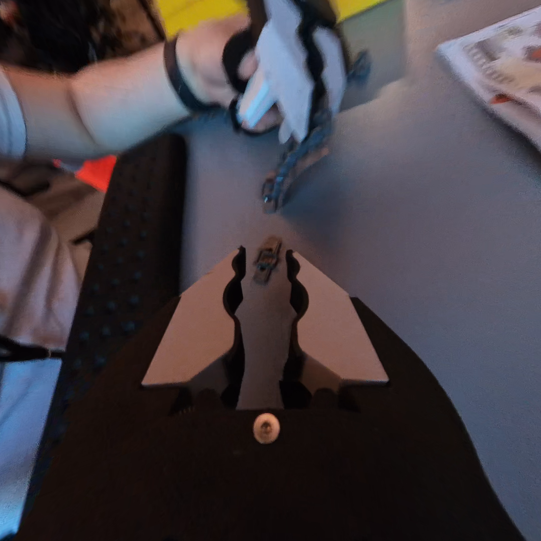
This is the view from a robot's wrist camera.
What's the distance to the surface at (16,90) from the camera position? I need it in millimeters. Answer: 257 millimeters
Estimate the camera's range to the surface at (343,318). I need it in millimeters. Answer: 83 millimeters
Which is closer to the camera if you compare the surface at (334,96) and the surface at (26,190)? Answer: The surface at (334,96)
Where along the depth axis is the surface at (467,174), counting from the camera? I need it in millimeters. Answer: 162 millimeters
Could you figure out which of the surface at (537,118) and the surface at (79,62) is farther away? Answer: The surface at (79,62)
Estimate the real-world distance between the surface at (467,174) and the surface at (343,318). I need it in millimeters. Answer: 164 millimeters
